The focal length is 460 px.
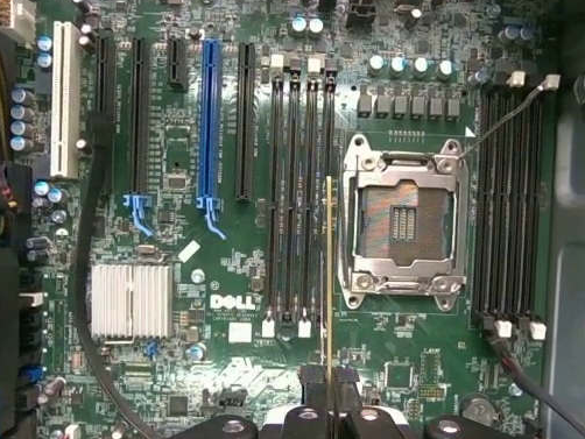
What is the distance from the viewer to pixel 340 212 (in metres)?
0.272

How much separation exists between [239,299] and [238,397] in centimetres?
5.9

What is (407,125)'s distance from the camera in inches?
10.77

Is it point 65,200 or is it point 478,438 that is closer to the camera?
point 478,438

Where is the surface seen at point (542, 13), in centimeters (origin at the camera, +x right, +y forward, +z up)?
(15.1, 27.6, 12.4)

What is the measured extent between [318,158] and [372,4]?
0.098 meters

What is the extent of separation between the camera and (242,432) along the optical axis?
0.097m

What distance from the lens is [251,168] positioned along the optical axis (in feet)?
0.892

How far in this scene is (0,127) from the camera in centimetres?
26.5

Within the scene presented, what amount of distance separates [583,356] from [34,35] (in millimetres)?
359

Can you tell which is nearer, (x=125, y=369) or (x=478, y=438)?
(x=478, y=438)

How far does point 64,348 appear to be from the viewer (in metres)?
0.273

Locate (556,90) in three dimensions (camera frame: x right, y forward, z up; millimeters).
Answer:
(160, 274, 78)

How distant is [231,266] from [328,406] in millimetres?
163

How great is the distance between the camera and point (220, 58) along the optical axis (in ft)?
0.895

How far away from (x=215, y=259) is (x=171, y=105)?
0.094m

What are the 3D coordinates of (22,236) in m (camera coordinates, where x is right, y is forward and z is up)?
(-0.152, 0.261, -0.010)

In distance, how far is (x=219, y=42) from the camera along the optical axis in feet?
0.888

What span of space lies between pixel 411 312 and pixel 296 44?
17.4 cm

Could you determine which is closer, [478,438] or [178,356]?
[478,438]

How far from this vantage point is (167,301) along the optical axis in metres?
0.265
